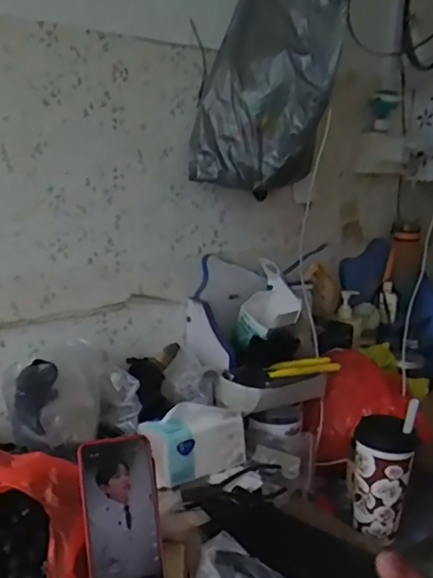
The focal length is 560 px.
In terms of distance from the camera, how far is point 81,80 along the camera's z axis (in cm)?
84.2

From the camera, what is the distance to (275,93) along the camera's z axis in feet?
2.903

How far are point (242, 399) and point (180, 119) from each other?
18.78 inches

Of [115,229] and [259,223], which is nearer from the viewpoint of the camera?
[115,229]

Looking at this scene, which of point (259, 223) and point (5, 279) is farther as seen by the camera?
point (259, 223)

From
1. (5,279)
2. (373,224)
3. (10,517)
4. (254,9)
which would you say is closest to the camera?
(10,517)

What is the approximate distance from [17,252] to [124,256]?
0.588ft

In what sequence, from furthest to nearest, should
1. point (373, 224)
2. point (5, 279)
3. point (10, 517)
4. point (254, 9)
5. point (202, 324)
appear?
1. point (373, 224)
2. point (202, 324)
3. point (254, 9)
4. point (5, 279)
5. point (10, 517)

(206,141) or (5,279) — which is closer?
(5,279)

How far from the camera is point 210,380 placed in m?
0.987

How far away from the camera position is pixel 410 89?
1.328 meters

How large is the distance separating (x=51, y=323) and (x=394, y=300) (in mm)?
814

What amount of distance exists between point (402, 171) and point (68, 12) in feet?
2.837

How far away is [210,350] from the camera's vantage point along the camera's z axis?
39.60 inches

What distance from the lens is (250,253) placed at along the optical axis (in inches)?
43.26

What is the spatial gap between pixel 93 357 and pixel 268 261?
41.5 centimetres

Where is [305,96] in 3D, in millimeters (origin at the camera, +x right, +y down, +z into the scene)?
(134, -288, 865)

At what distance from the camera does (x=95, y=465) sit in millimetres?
578

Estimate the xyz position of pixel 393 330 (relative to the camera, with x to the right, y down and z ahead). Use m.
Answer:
(0.421, 0.100, 1.349)

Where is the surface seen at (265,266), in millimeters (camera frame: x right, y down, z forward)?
(96, -43, 1103)

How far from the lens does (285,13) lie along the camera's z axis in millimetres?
855

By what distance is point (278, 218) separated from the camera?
44.43 inches

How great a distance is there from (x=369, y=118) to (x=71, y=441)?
3.050 ft
